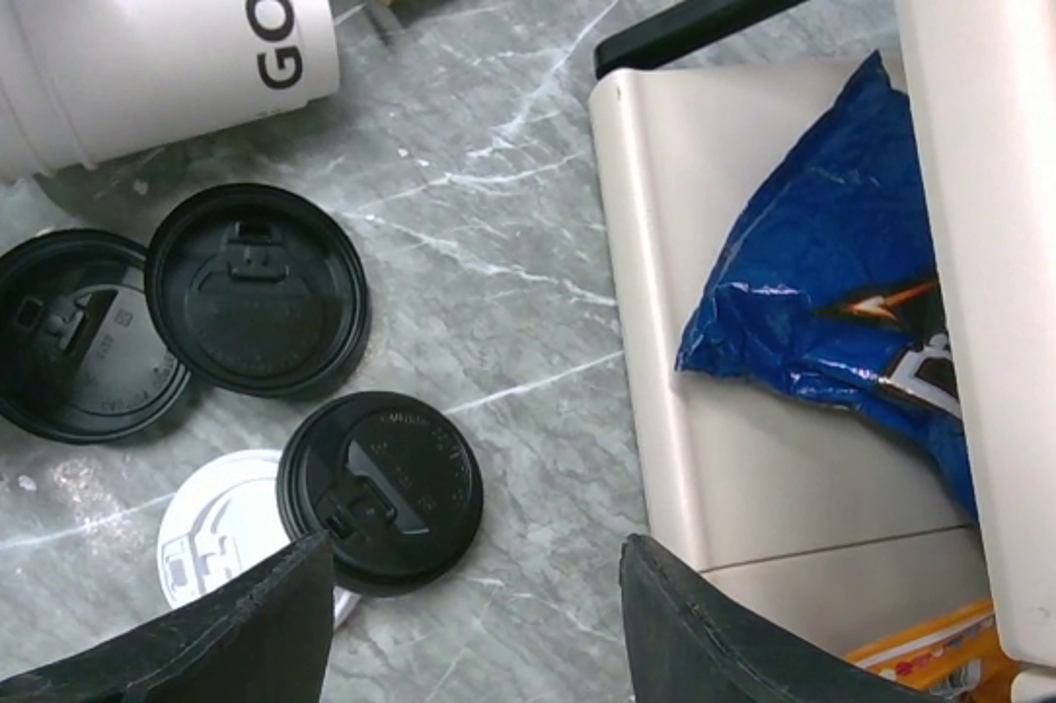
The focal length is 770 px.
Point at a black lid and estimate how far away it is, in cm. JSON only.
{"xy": [258, 285], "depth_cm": 33.7}
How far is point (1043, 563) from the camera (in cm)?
14.2
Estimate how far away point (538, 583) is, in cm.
35.9
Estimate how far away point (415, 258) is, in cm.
36.2
